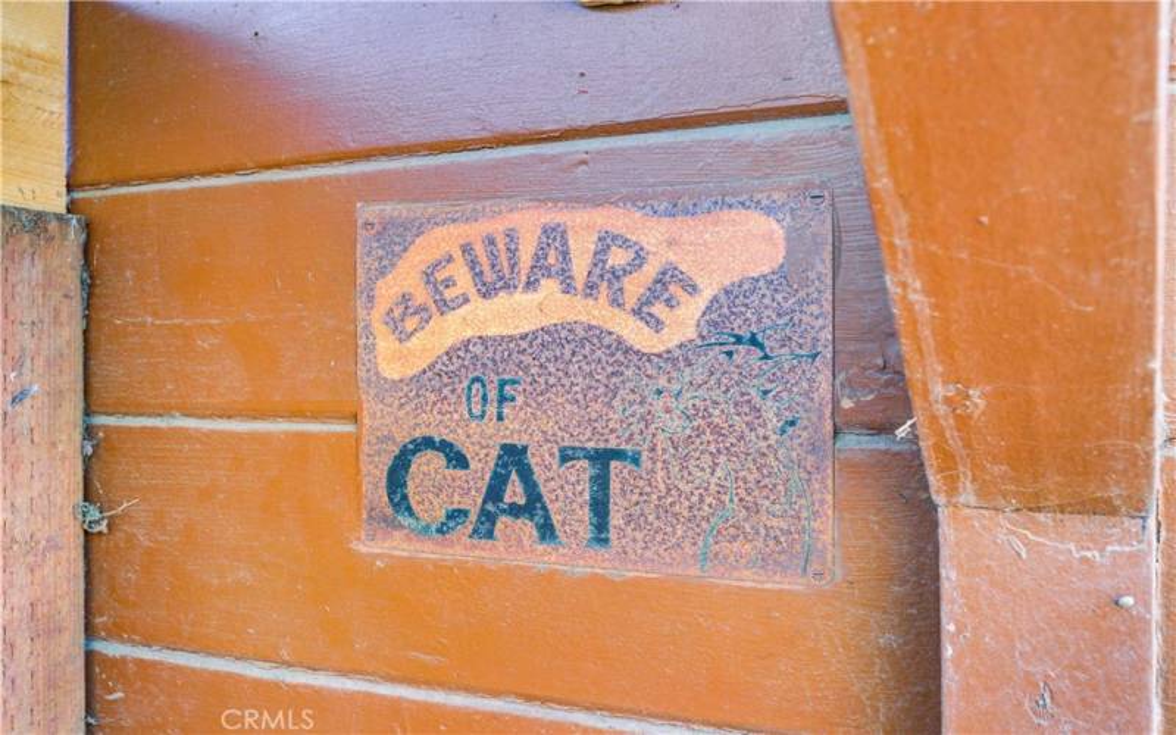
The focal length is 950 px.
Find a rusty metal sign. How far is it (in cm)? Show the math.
Location: (600, 384)
Endpoints: (362, 366), (829, 397)
Apparent span = √((829 - 362)² + (397 - 366)²) = 468 px
Physical span ≈ 27.8 cm
Depth = focal length · physical span / apparent span = 950 · 27.8 / 468 = 56.4 cm
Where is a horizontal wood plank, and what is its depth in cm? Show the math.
Location: (291, 263)
Endpoints: (91, 299), (868, 216)
Apparent span = √((868 - 91)² + (299 - 216)²) = 781 px
Physical span ≈ 52.1 cm
Depth = focal length · physical span / apparent span = 950 · 52.1 / 781 = 63.4 cm
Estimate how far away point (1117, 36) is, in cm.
33.7
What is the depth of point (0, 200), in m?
0.639
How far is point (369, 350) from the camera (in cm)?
61.1
